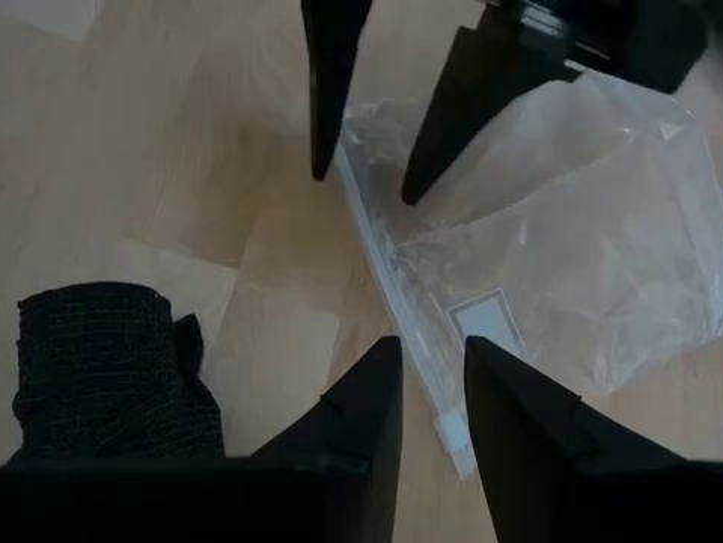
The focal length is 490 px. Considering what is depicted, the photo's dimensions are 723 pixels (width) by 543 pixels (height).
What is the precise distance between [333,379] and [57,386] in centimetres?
8.9

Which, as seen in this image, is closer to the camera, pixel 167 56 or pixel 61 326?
pixel 61 326

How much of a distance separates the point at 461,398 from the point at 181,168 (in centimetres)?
14.5

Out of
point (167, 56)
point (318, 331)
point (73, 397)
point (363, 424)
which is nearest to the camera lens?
point (363, 424)

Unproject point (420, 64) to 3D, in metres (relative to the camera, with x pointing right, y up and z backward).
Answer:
(0.030, 0.105, -0.247)

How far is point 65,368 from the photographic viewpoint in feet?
0.43

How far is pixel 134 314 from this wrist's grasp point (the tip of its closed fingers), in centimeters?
8.9

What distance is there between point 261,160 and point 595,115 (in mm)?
189

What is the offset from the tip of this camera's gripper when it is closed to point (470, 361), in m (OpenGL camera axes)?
(0.006, 0.001, 0.011)

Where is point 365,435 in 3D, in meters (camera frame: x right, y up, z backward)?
(0.001, -0.021, -0.064)

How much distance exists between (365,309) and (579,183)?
5.43 inches

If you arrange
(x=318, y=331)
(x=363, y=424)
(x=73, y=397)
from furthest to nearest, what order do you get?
1. (x=318, y=331)
2. (x=73, y=397)
3. (x=363, y=424)

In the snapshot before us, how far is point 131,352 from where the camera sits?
14.0 cm

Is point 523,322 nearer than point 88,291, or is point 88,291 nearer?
point 88,291

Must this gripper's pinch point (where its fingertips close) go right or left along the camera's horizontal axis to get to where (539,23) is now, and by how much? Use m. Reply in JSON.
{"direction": "right", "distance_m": 0.041}

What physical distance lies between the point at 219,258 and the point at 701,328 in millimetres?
237

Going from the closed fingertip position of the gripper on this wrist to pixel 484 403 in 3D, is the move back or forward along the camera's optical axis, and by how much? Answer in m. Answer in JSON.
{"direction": "back", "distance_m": 0.020}

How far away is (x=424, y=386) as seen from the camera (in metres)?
0.19

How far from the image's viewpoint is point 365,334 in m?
0.20

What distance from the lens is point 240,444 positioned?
17.1 centimetres

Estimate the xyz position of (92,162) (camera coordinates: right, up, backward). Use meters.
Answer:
(-0.101, 0.041, -0.189)

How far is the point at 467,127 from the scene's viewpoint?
179 mm

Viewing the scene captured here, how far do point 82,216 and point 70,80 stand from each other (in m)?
0.06

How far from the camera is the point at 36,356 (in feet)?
0.44

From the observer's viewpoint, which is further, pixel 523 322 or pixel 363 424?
pixel 523 322

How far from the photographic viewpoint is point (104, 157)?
190mm

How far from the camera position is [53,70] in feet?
0.65
